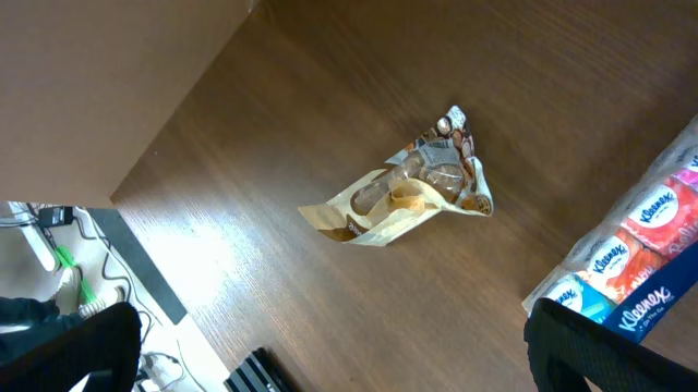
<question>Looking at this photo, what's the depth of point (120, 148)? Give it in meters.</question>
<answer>Roughly 0.529 m.</answer>
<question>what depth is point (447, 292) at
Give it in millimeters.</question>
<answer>389 mm or so.</answer>
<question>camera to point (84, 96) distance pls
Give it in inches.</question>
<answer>About 17.3 in.</answer>
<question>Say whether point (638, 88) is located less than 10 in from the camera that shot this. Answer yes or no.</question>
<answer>no</answer>
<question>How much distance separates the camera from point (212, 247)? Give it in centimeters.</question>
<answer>Around 50.1 cm.</answer>
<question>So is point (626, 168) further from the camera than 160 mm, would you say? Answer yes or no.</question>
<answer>yes</answer>
